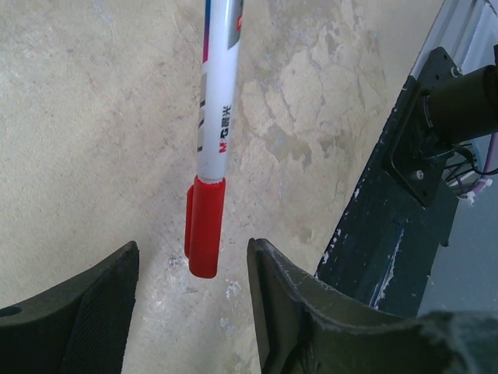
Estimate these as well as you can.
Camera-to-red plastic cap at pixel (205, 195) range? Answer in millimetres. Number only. 111
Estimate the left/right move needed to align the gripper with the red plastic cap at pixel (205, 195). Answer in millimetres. right: 4
